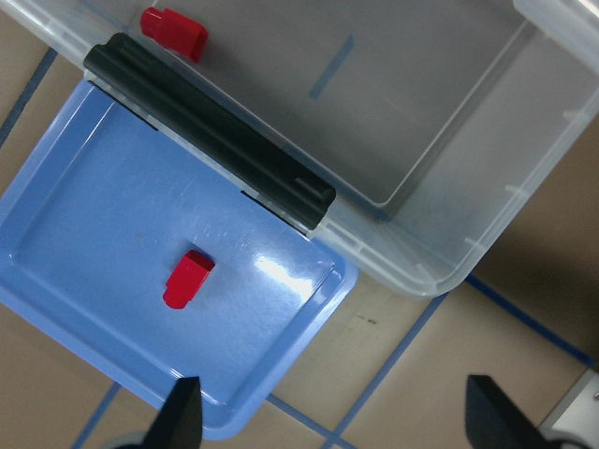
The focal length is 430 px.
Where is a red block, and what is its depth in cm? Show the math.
Position in the image: (192, 270)
Edges: (169, 305), (202, 255)
Size in the image = √((202 − 169)² + (305 − 255)²) = 60 px
Physical size ≈ 6.1 cm
Depth = focal length × physical size ÷ size in the image = 430 × 6.1 ÷ 60 = 43.7 cm
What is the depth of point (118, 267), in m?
0.469
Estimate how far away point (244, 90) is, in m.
0.438
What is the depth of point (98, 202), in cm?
45.8
